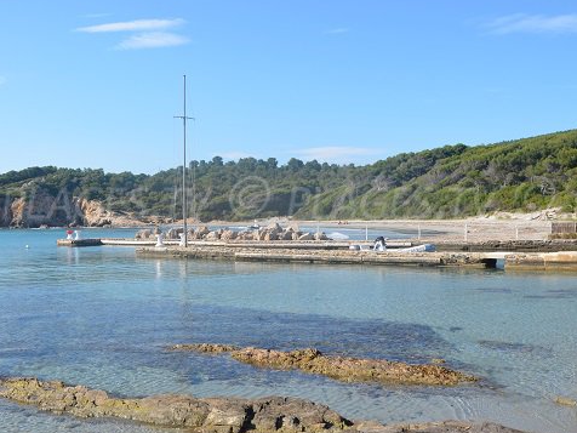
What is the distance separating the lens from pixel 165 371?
1145 centimetres

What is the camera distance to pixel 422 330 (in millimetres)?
15490

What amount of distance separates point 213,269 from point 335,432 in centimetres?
2701

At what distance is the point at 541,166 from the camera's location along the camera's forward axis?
242 ft

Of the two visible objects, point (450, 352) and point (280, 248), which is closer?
point (450, 352)

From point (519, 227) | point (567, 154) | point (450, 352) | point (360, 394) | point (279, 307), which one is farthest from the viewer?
point (567, 154)

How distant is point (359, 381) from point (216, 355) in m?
3.11

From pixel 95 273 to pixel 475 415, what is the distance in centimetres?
2664

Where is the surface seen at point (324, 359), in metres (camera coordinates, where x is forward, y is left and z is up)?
(11.60, -0.59, -2.35)

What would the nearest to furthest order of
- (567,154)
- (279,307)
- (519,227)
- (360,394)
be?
(360,394) < (279,307) < (519,227) < (567,154)

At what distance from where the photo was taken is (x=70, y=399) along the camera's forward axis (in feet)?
31.0

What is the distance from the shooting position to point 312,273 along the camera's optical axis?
102ft

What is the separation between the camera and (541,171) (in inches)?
2869

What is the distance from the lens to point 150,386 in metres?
10.5

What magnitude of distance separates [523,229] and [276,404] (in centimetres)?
4595

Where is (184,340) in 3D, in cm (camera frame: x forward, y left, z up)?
(1456, 214, -255)

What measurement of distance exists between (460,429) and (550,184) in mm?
65848

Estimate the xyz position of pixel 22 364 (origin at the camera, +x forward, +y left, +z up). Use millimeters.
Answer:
(12177, 4599, -2557)

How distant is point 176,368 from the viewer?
11715 mm

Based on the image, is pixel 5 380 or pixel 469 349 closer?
pixel 5 380

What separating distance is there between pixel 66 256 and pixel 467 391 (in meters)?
41.0

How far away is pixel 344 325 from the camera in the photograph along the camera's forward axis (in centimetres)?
1631

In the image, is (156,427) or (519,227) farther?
(519,227)
